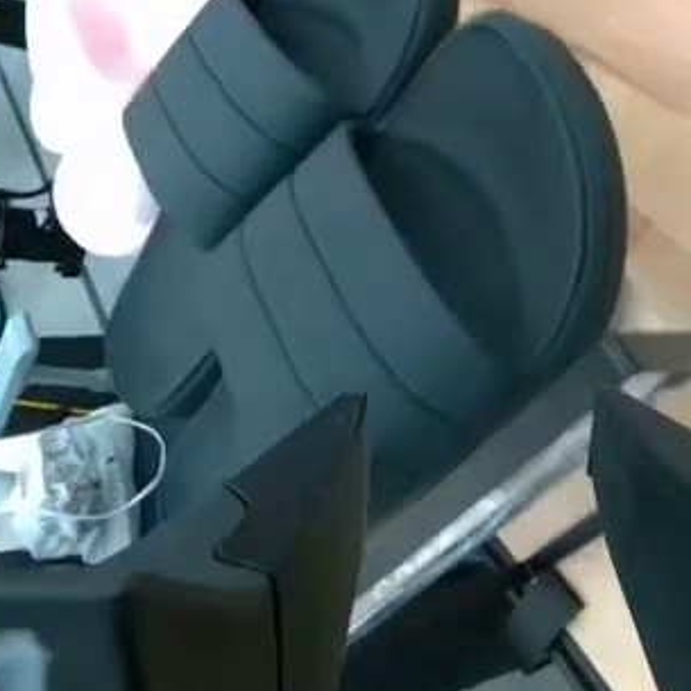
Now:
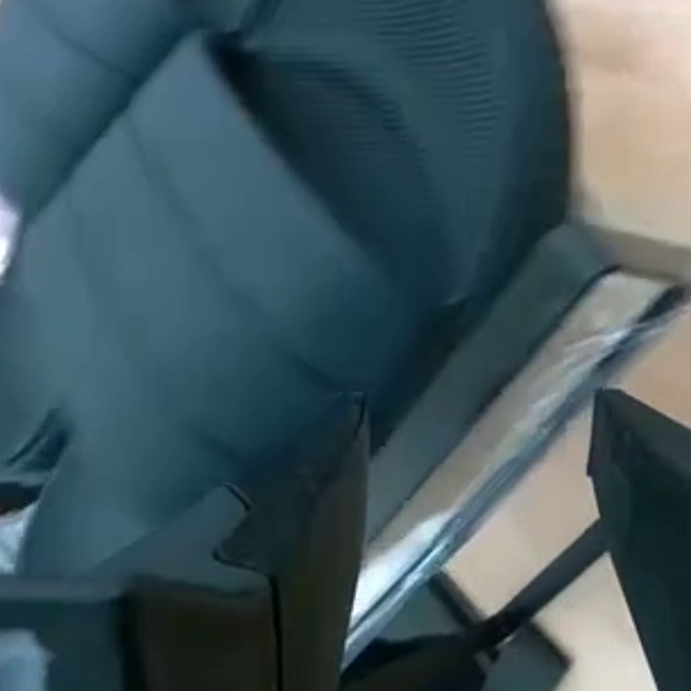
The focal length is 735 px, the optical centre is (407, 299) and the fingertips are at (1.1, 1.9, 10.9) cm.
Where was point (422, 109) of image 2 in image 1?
[508, 205]
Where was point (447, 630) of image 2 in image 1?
[490, 566]
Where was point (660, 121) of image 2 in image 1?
out of view
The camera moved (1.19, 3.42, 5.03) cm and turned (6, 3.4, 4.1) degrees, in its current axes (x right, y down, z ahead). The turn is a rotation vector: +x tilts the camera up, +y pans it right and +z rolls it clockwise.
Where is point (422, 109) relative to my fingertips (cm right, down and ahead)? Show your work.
Same point in image 1: (508, 205)
Lens distortion: small
With the camera's turn undone = (508, 205) rotated by (-6, -3.4, -4.1) degrees = (459, 277)
Parallax in y = 277 − 109 = 168 px
Pixels from centre = 277 − 299 = -22 px
Depth = (focal length × move down − pixels from centre × move ahead) ÷ parallax = (735 × 3.42 − (-22) × 5.03) ÷ 168 = (2513.7 − (-110.66)) ÷ 168 = 2624.36 ÷ 168 = 15.6 cm
Right of the camera = (x − centre x) × depth ÷ focal length = (422 − 407) × 15.6 ÷ 735 = 0.3 cm
Down from the camera = (y − centre y) × depth ÷ focal length = (109 − 299) × 15.6 ÷ 735 = -4.0 cm
Offset = (right, down, depth) − fingertips = (0.3, -4.0, 15.6) − (1.1, 1.9, 10.9) = (-0.8, -5.9, 4.7) cm
Between the fingers? no
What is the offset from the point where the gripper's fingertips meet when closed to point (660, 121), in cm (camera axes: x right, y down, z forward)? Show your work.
Same point in image 1: out of view, so can't triangulate
Depth by eye ≈ 28.2 cm
Right of the camera = (x − centre x) × depth ÷ focal length = (660 − 407) × 28.2 ÷ 735 = 9.7 cm
Down from the camera = (y − centre y) × depth ÷ focal length = (121 − 299) × 28.2 ÷ 735 = -6.8 cm
Offset = (right, down, depth) − fingertips = (9.7, -6.8, 28.2) − (1.1, 1.9, 10.9) = (8.6, -8.7, 17.3) cm
Between the fingers? no
